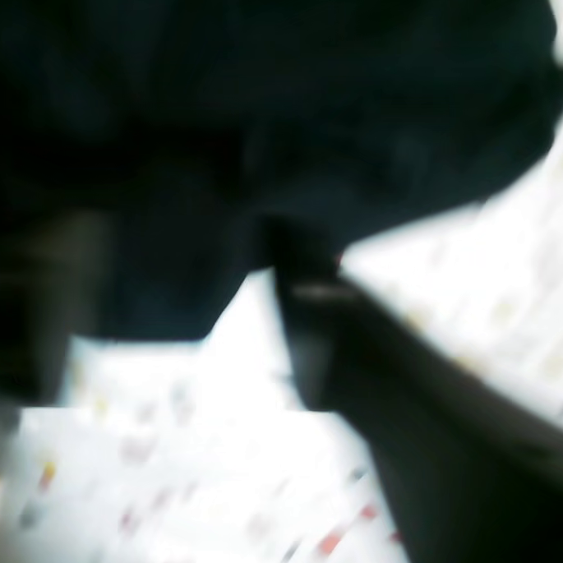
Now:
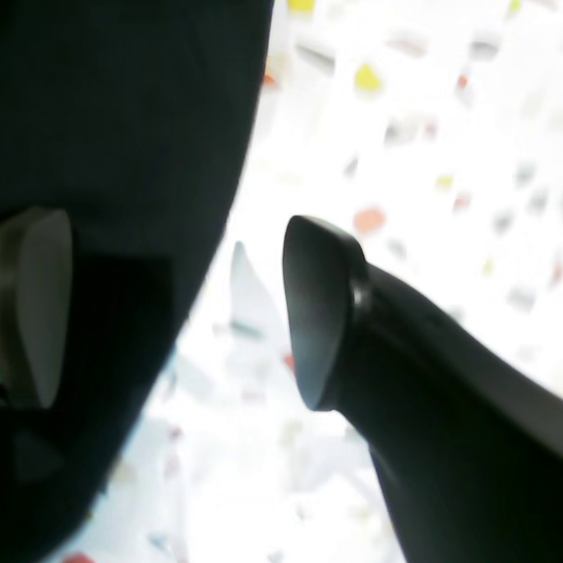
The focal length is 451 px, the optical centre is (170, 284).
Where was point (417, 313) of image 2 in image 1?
on the gripper
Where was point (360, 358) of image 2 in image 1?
on the gripper
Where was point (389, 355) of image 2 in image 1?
on the gripper
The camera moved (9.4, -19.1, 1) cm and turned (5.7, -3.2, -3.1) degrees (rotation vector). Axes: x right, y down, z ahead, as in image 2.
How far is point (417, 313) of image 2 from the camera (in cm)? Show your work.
Same point in image 1: it moves with the camera, so can't triangulate
Depth by eye ~ 7.5 cm
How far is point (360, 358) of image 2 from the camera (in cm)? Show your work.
Same point in image 1: it moves with the camera, so can't triangulate
Depth by eye ~ 8.2 cm
